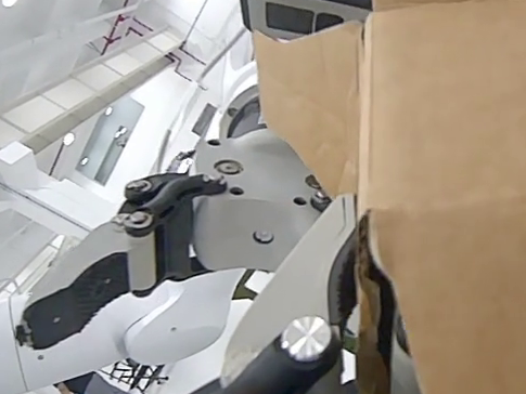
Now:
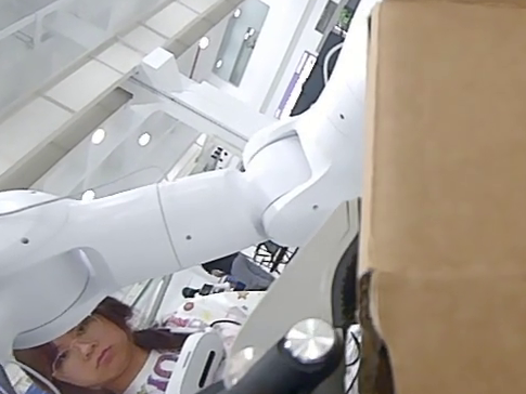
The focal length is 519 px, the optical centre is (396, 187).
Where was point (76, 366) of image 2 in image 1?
out of view
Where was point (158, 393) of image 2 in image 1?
out of view
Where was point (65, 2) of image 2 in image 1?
out of view
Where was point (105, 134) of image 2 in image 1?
out of view
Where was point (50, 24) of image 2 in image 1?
out of view
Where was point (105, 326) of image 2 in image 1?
out of view
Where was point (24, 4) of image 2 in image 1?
out of view
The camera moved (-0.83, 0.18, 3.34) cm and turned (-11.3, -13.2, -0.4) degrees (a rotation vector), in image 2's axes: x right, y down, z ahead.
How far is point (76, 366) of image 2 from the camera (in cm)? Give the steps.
Match in image 1: out of view, so can't triangulate
Estimated depth ≈ 90.9 cm
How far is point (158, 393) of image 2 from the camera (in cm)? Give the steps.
Match in image 1: out of view, so can't triangulate
Estimated depth ≈ 97.2 cm
